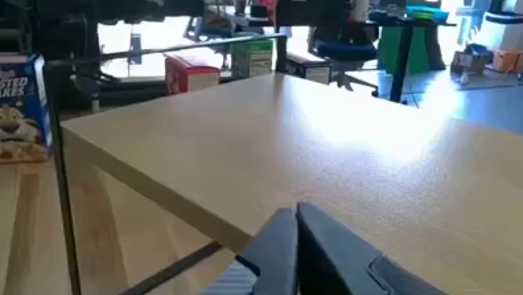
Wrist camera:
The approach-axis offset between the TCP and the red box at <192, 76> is 15.0 inches.
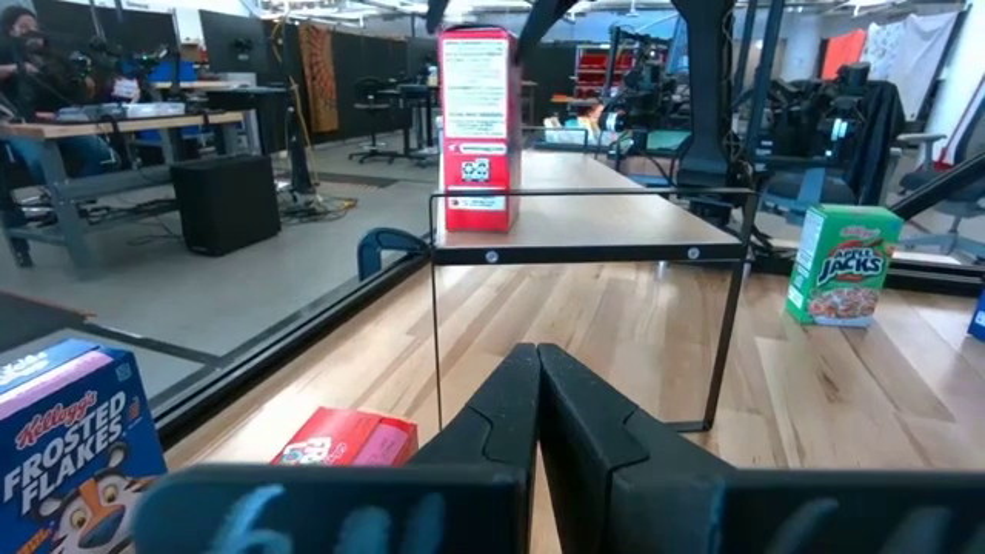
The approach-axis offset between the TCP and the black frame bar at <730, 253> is 8.2 inches.
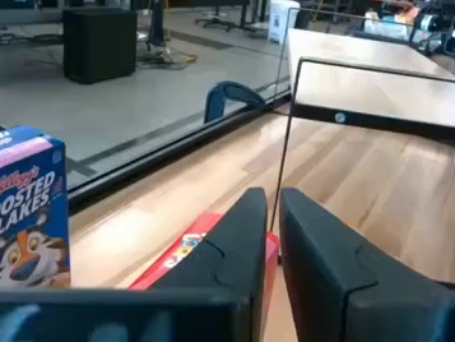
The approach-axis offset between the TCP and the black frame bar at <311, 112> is 7.7 inches.
